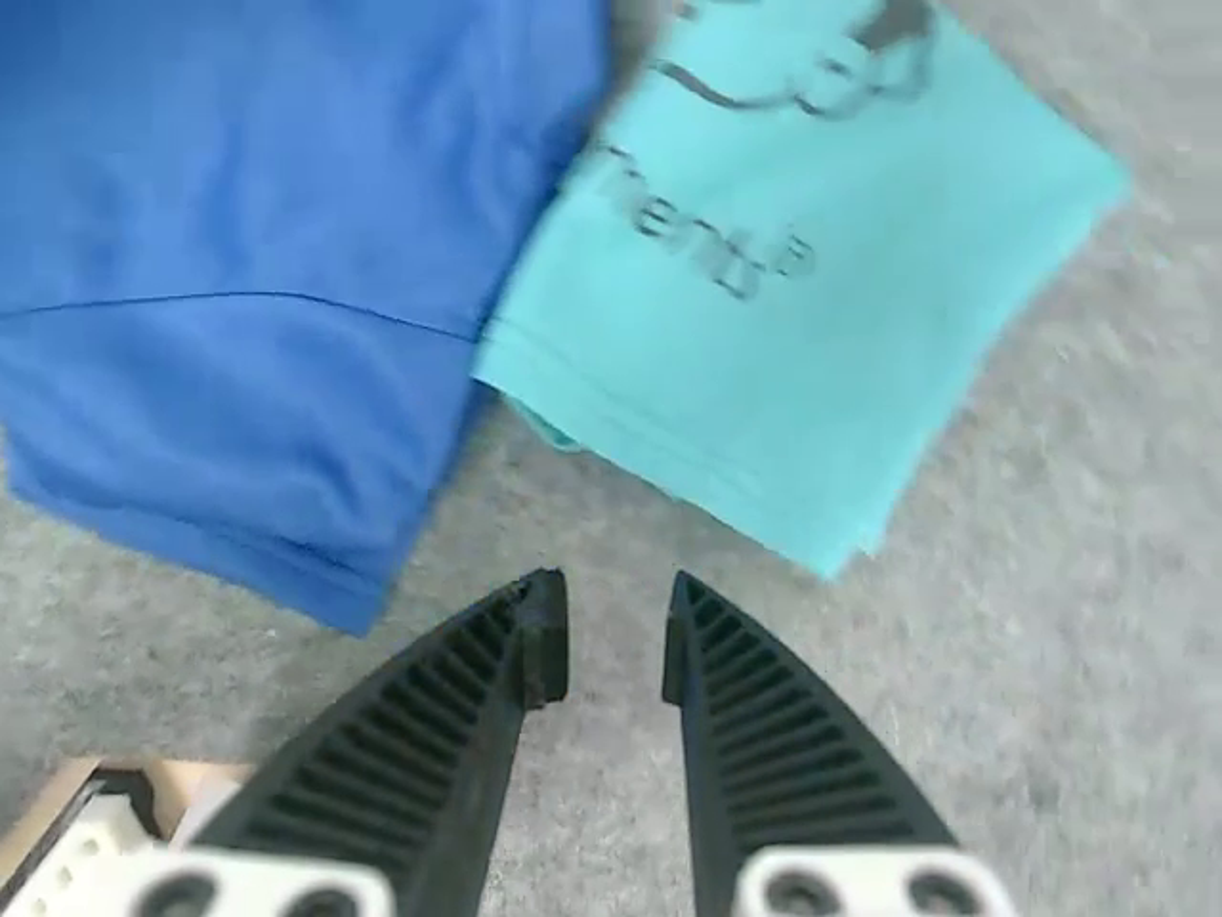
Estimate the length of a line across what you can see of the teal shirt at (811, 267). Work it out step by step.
Real size ≈ 13.1 cm
Edge pixels: (605, 121), (970, 379)
Size in pixels = sqrt((970 - 605)^2 + (379 - 121)^2) = 447 px
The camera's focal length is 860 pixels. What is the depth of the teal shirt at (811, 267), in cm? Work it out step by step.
Distance from the camera = focal length * real size / size in pixels = 860 * 13.1 / 447 = 25.2 cm
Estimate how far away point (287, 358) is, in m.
0.238
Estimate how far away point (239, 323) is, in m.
0.233
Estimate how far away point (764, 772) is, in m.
0.092
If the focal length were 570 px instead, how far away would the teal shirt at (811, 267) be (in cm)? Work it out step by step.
Distance from the camera = focal length * real size / size in pixels = 570 * 13.1 / 447 = 16.7 cm
